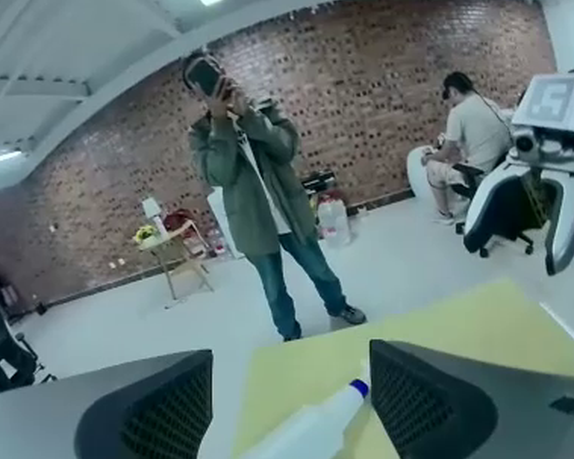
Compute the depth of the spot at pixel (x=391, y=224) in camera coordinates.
2.17 m
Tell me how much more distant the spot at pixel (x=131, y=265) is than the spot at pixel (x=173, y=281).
0.40 m
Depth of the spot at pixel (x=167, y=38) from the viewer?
1.99 m
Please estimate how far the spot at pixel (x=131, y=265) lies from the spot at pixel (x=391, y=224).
3.54 m
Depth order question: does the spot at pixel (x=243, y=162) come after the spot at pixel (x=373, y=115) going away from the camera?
no
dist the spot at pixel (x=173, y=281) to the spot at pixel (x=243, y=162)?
2.33 m
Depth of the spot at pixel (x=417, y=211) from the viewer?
2.25 m
